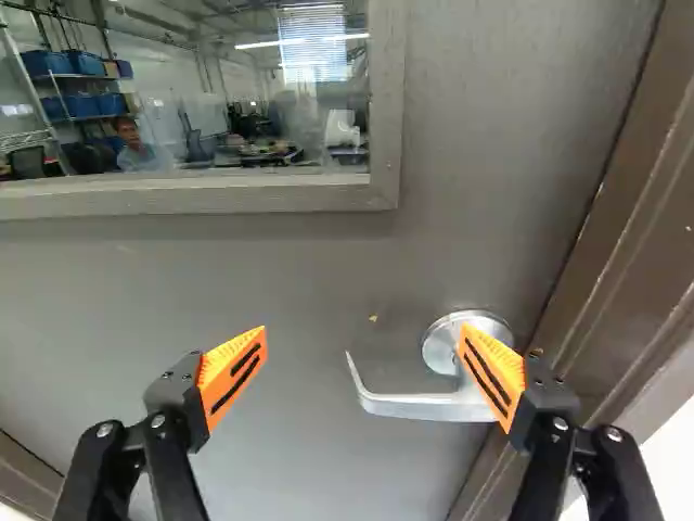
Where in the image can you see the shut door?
(294, 277)

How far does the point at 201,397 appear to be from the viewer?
118 millimetres

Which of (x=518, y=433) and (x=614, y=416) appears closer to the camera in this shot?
(x=518, y=433)

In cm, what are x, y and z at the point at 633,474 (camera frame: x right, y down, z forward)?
(9.5, 6.9, 8.4)

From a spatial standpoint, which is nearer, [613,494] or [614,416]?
[613,494]

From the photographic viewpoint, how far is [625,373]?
18.8 cm

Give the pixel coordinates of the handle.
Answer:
(428, 407)

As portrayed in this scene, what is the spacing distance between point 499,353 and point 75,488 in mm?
184

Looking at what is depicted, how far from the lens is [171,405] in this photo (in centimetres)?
10.7

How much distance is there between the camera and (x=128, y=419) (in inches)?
15.74

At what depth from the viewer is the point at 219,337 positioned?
0.287 m

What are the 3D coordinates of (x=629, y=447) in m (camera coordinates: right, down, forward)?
(0.102, 0.065, 0.093)

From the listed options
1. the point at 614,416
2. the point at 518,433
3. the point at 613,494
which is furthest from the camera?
the point at 614,416

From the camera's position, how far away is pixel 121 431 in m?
0.105

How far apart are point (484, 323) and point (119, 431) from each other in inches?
10.51

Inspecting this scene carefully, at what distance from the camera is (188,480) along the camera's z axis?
0.085 meters

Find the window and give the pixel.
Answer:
[185, 195]

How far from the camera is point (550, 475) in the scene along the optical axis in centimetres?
8.6

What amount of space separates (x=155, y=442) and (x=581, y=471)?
0.562 ft

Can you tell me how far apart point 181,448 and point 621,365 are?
27.8 centimetres
